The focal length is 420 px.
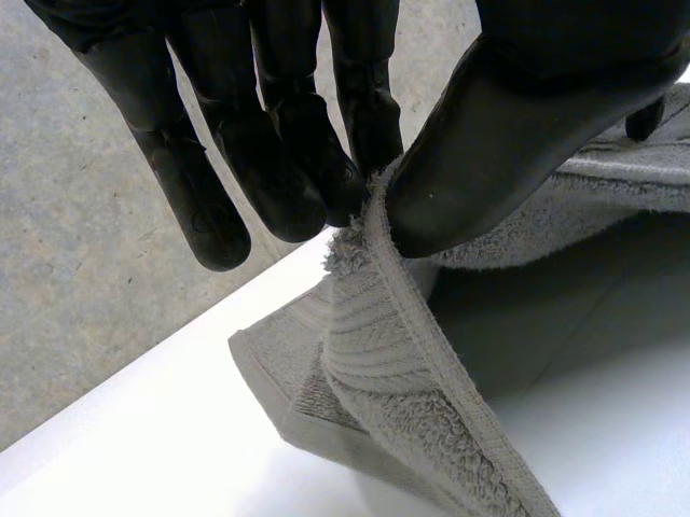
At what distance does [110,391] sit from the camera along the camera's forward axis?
0.531 metres

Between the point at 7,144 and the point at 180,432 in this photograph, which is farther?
the point at 7,144

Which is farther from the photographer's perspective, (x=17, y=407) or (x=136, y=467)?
(x=17, y=407)

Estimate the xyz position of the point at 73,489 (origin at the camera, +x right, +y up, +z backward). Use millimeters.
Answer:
(-226, -189, -348)

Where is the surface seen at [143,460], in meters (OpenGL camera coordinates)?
(-0.161, -0.158, -0.334)

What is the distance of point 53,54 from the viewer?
54.7 cm

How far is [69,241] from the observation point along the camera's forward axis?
22.16 inches

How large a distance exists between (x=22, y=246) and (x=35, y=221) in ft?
0.115

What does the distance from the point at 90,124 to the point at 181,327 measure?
0.311 m

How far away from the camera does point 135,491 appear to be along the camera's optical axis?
30.0 centimetres

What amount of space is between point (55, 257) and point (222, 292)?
0.228m

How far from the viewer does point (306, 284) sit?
1.801 ft

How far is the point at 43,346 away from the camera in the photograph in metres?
0.551

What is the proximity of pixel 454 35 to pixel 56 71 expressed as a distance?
75.9 cm

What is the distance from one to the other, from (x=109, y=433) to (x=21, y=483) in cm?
9.6

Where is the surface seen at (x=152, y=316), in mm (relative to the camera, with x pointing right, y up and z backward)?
(-284, -79, -618)

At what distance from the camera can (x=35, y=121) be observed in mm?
539

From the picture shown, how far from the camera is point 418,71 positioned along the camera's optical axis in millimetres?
869

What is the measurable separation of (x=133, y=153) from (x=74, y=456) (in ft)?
1.299

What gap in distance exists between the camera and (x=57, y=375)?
56.0 centimetres

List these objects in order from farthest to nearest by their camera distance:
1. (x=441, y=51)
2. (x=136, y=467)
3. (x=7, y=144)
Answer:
(x=441, y=51)
(x=7, y=144)
(x=136, y=467)

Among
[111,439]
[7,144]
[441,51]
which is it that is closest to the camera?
[111,439]

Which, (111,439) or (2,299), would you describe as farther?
(2,299)
